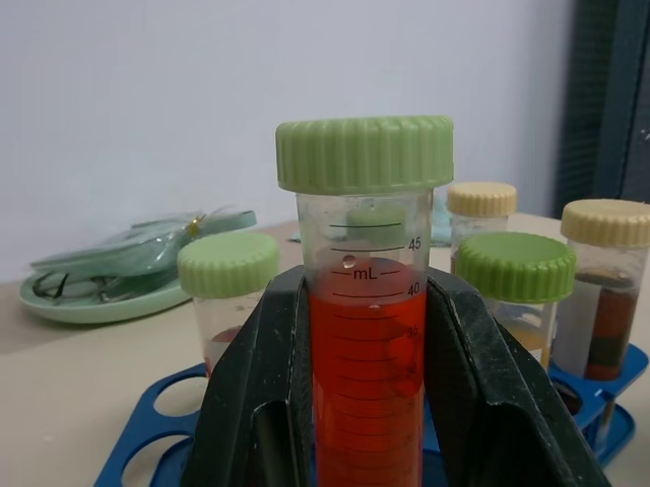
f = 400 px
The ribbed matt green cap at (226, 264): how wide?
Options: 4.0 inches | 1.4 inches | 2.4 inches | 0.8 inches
1.4 inches
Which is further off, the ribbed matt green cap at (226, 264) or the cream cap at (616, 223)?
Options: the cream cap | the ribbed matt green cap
the cream cap
